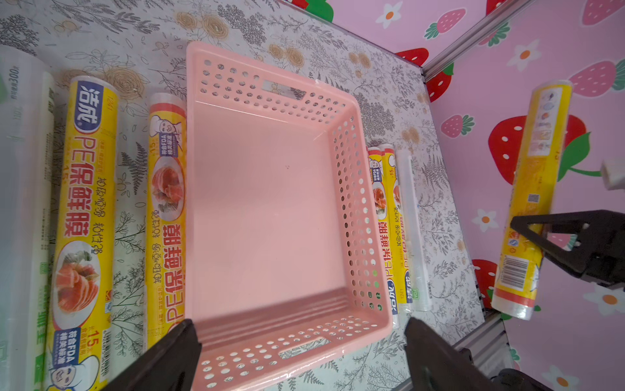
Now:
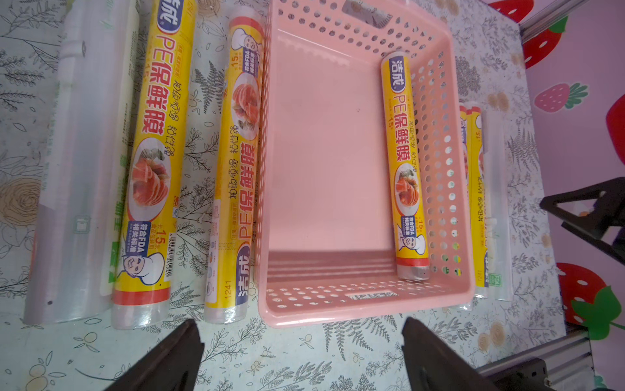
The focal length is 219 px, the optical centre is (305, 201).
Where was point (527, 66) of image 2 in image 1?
[432, 101]
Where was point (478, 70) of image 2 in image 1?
[391, 112]
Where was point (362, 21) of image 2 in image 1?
[281, 95]
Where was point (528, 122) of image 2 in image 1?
[436, 148]
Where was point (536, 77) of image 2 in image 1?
[439, 109]
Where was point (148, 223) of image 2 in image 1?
[78, 329]
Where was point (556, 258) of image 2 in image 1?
[471, 257]
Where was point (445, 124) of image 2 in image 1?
[361, 174]
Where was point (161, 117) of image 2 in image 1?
[85, 218]
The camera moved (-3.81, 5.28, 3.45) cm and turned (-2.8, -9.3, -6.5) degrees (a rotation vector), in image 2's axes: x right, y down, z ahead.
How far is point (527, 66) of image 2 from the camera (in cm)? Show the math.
In image 1: (432, 101)
Lens distortion: small, but non-square pixels can throw off triangulation
Depth by eye ≈ 58.6 cm
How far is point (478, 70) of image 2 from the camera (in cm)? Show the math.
In image 1: (391, 112)
Lens distortion: small, but non-square pixels can throw off triangulation
Depth by eye ≈ 45.4 cm
